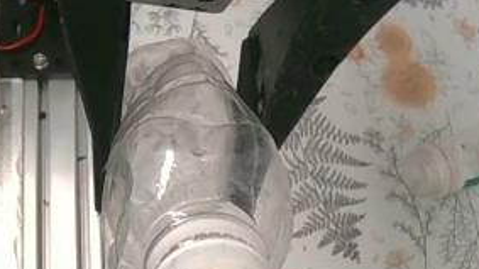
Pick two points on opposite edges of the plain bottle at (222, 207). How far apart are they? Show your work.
Real span ≈ 5.7 cm
Opposite edges: (101, 199), (292, 213)
Span in the image = √((292 - 101)² + (213 - 199)²) = 192 px
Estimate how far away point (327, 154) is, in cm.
53.3
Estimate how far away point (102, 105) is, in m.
0.210
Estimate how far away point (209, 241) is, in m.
0.156
